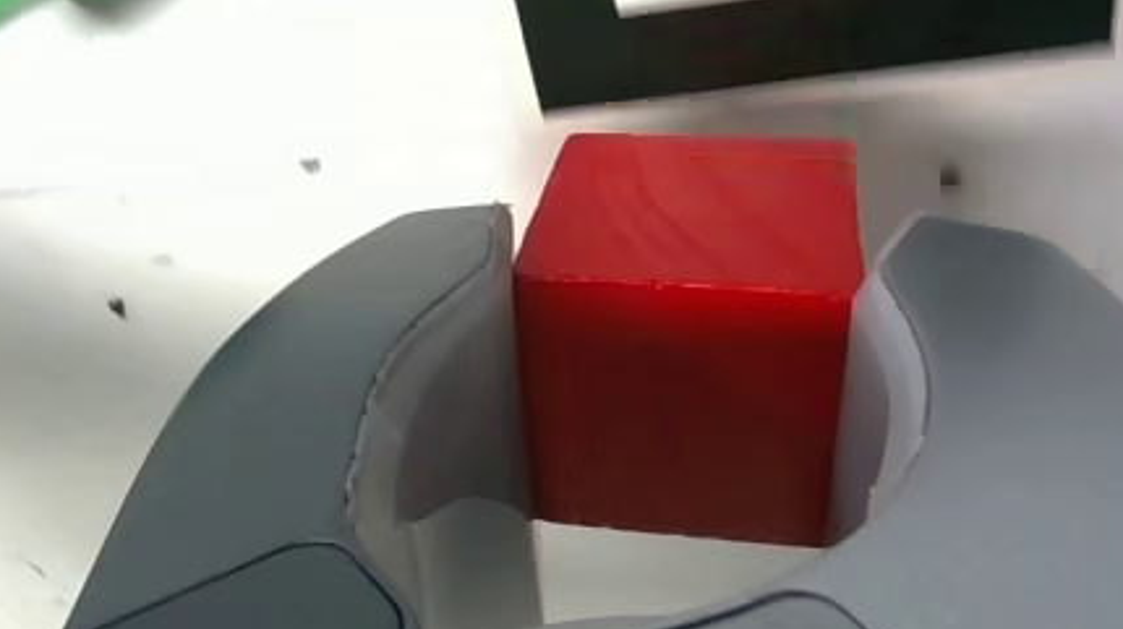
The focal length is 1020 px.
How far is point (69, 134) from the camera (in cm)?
22.8
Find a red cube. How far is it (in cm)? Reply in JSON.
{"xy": [685, 332], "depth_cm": 10.9}
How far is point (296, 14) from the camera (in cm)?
19.7
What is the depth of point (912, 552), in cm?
6.5
